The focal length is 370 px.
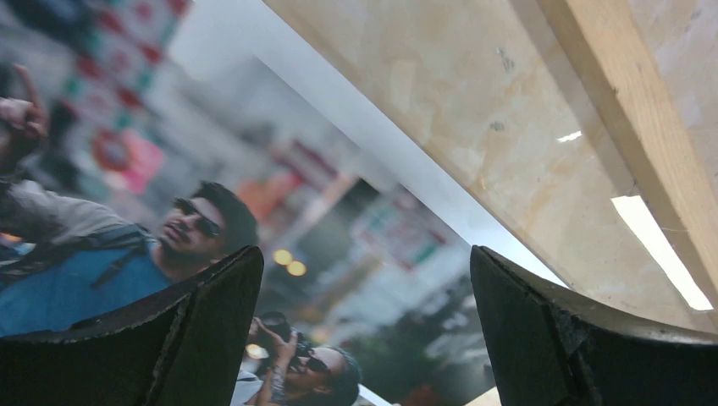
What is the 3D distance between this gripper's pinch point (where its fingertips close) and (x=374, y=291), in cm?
4.3

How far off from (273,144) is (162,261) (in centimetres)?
8.7

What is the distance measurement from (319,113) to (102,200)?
11.0 centimetres

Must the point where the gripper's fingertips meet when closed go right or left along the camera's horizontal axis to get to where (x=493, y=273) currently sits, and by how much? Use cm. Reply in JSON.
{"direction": "right", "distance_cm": 4.2}

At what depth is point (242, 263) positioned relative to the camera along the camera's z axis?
12.0cm

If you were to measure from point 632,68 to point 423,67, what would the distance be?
0.071 meters

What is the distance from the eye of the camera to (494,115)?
0.149 m

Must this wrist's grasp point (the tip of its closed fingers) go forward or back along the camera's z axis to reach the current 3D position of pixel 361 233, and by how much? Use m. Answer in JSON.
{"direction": "forward", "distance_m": 0.021}

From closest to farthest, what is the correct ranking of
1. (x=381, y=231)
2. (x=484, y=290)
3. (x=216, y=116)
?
(x=484, y=290)
(x=216, y=116)
(x=381, y=231)

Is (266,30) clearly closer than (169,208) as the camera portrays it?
Yes

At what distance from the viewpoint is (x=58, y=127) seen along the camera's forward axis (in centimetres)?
15.2

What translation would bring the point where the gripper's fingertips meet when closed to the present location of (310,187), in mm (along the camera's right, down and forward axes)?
(-24, -26, 12)

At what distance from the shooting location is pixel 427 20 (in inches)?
5.29

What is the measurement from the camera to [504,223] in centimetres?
16.9

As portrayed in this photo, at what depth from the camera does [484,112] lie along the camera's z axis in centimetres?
14.8

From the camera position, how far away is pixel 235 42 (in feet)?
0.449

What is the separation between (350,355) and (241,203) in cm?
10.5

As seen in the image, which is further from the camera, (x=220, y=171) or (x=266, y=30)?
(x=220, y=171)

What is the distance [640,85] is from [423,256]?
0.350ft

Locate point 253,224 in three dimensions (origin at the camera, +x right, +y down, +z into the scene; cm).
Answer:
(-5.2, 1.0, 17.0)

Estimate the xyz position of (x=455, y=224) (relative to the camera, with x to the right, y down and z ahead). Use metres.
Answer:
(0.041, 0.010, 0.167)

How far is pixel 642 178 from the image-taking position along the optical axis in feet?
0.509

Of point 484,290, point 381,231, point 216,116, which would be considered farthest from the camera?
point 381,231

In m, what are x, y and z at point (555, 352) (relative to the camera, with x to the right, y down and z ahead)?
(0.042, 0.033, 0.081)

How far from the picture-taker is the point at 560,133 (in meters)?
0.151

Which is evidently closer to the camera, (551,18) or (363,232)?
(551,18)

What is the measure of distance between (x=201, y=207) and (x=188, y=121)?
0.040 meters
